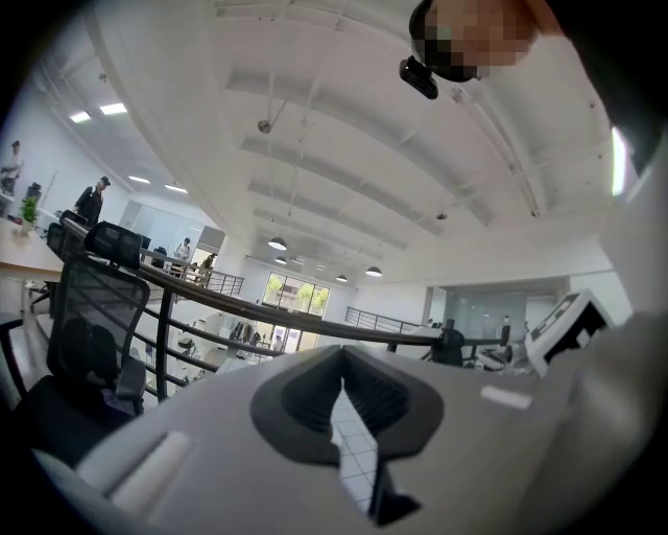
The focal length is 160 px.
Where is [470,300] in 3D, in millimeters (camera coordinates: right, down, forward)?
(4763, 1202, 4594)

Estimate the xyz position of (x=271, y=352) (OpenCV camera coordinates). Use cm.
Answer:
(-35.1, 46.2, 75.2)

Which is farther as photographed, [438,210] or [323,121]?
[438,210]

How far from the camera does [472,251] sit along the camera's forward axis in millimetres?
3542

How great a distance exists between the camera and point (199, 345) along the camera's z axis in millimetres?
3593

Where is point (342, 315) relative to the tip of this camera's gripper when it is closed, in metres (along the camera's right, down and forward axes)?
(0.236, 2.005, 6.436)

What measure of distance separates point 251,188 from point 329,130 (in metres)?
2.959

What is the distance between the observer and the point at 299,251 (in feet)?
21.675

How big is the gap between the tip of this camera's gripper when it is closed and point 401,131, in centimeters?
287.5

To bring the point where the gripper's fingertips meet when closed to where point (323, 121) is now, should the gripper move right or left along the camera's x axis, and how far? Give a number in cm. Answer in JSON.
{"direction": "left", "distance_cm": 23.6}

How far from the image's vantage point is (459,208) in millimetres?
2955

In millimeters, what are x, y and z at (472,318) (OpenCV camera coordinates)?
(4715, 1793, 4359)

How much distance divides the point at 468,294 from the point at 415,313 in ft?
7.648

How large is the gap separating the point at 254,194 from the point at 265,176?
95.4cm

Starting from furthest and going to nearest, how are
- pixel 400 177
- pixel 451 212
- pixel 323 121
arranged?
pixel 451 212 → pixel 400 177 → pixel 323 121

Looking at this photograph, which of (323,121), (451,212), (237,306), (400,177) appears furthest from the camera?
(451,212)

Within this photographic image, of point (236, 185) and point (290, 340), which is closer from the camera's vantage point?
point (236, 185)

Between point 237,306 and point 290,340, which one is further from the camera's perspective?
point 290,340

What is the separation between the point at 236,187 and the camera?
3.428 meters

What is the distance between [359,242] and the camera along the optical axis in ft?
19.672

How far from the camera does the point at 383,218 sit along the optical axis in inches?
173.50

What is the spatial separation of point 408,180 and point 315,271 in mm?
4909

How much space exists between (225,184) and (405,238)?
548.5cm

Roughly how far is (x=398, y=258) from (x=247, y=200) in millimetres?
5669

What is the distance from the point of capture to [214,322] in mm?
5360

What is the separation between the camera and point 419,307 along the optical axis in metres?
4.550

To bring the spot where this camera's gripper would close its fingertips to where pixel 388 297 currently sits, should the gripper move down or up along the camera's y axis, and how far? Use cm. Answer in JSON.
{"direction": "down", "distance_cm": 108.7}
